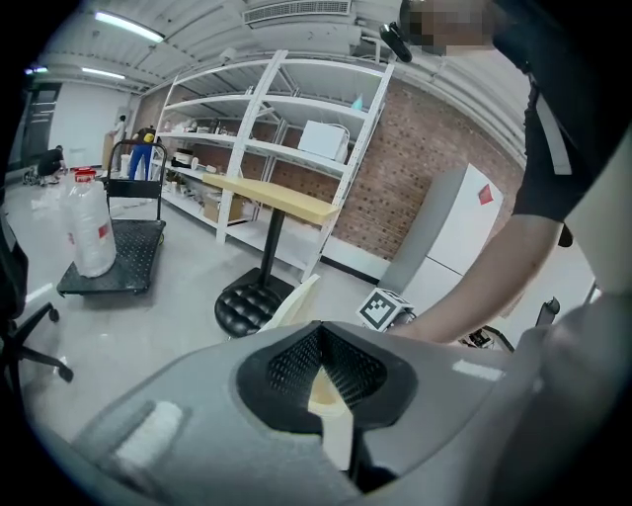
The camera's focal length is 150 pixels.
<question>What's the length of the vector from the point at (197,252) to the point at (398,211)? Measure in feet.</question>
<answer>6.8 ft.</answer>
<question>Work out how far the point at (186,220) is from the camera's viewpoint. Measure in feet.</question>
<answer>4.7 ft.</answer>
<question>camera-to-point at (398,211) minus camera-to-point at (197,252)? Measure in feet.</question>
<answer>1.4 ft.</answer>
<question>Which of the point at (314,228) and the point at (359,175) is the camera farther from?</question>
<answer>The point at (314,228).</answer>
<question>How far off is the point at (383,267) from whoever took this picture? Measure in feet.</question>
<answer>5.7 ft.</answer>
<question>Estimate depth: the point at (282,240). Measure in feet.</question>
<answer>5.0 ft.</answer>
